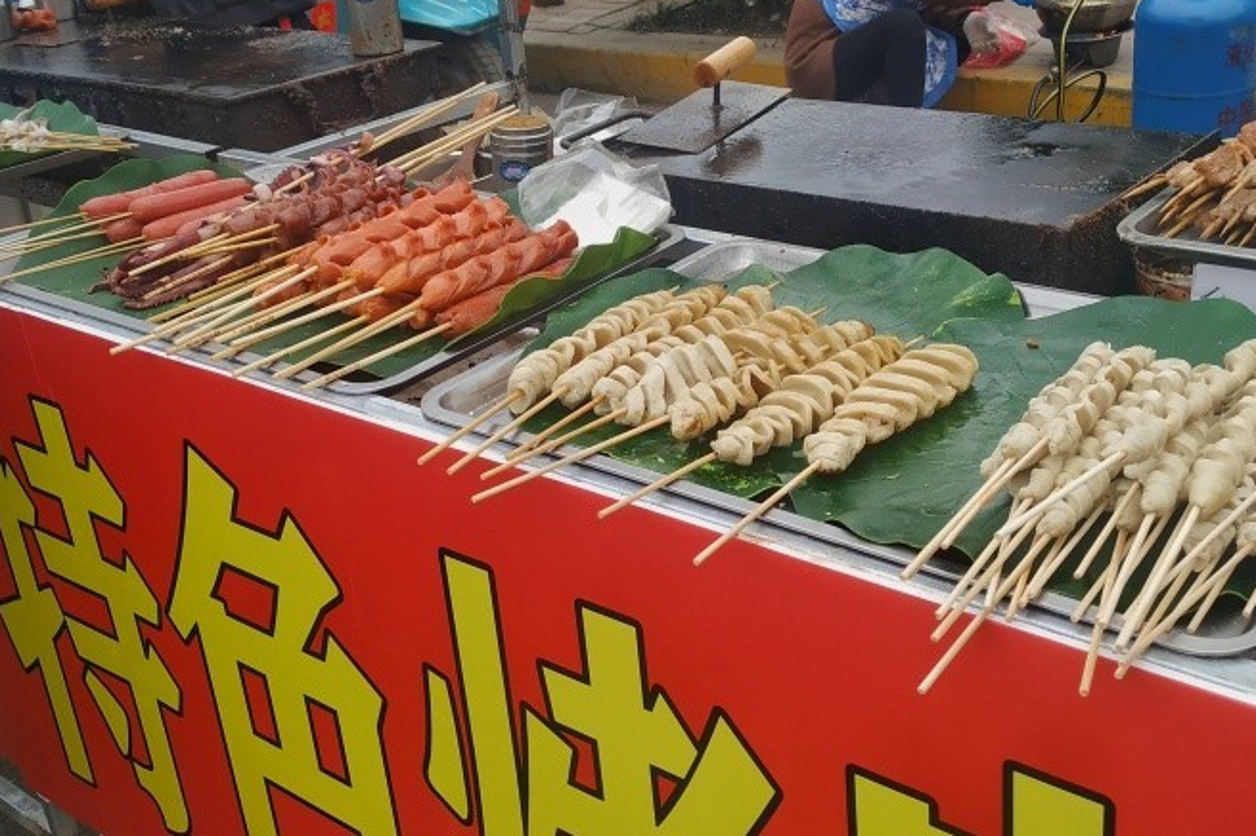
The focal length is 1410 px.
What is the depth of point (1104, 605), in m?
1.516
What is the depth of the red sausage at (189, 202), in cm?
318.8
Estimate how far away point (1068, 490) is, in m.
1.658
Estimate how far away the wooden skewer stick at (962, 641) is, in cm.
151.9
